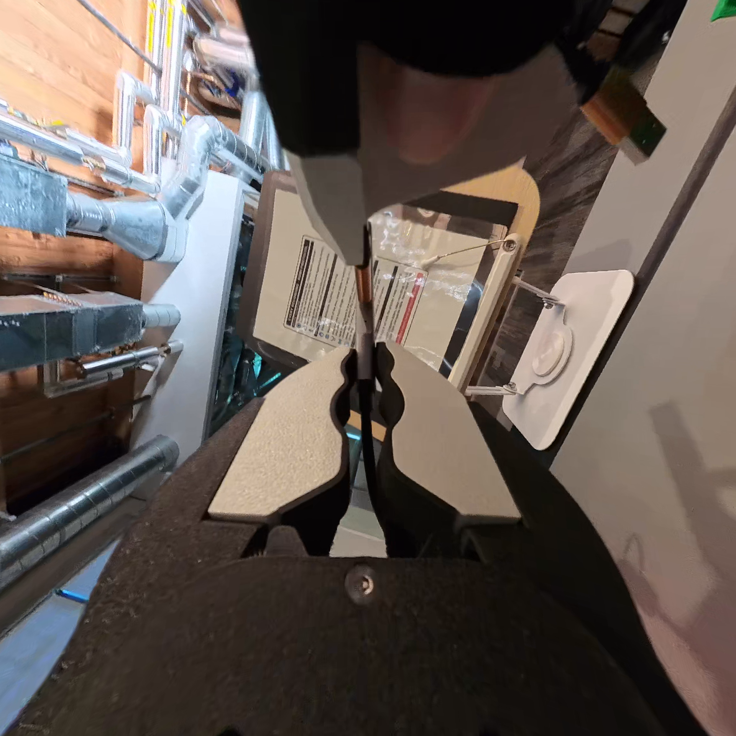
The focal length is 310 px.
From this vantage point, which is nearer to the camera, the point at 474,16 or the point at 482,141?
the point at 474,16

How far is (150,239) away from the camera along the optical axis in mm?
2288

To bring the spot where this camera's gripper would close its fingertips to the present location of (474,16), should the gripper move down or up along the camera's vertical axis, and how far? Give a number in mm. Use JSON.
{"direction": "up", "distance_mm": 41}

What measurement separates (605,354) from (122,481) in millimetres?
3351

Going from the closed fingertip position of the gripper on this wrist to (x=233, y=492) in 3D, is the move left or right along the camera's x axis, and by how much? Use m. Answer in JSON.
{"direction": "left", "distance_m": 0.028}

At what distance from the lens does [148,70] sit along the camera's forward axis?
86.46 inches

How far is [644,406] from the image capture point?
10.40 inches

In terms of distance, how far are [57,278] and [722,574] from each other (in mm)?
3371

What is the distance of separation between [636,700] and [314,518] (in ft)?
0.183

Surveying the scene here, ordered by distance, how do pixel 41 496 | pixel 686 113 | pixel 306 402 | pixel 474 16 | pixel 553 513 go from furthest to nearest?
1. pixel 41 496
2. pixel 686 113
3. pixel 306 402
4. pixel 553 513
5. pixel 474 16

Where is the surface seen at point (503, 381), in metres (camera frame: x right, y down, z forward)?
(1.011, 0.102, 2.310)

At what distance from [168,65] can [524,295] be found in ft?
9.812

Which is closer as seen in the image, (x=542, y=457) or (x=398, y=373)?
(x=398, y=373)

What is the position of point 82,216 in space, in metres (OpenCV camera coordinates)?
(-1.695, -0.901, 1.836)

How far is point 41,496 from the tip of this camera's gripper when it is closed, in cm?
387.4

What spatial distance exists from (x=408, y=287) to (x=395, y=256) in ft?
0.130

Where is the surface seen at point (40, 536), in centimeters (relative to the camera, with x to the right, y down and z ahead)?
(-210.9, 108.7, 198.8)

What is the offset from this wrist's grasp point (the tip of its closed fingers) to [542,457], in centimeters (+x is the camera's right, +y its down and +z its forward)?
(21.6, 11.8, 23.7)

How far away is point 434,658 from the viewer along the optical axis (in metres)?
0.042

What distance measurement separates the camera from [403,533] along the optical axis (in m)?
0.113

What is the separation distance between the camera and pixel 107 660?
0.138 feet

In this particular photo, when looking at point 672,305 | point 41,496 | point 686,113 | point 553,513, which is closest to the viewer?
point 553,513

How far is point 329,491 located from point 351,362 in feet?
0.194

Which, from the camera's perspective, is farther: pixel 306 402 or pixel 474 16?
pixel 306 402

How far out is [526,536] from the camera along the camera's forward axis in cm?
6.0

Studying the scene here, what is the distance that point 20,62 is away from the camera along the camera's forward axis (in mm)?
1814

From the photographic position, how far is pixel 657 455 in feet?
0.788
